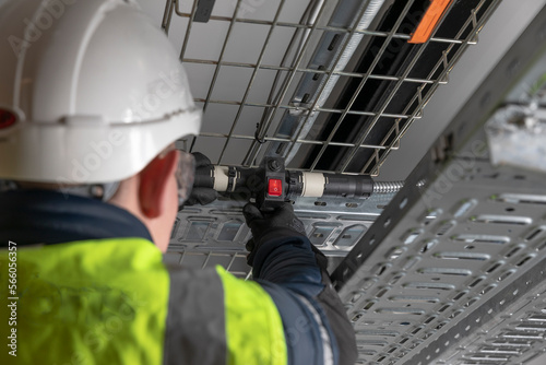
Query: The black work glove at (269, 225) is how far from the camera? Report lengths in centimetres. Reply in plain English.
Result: Around 170 cm.
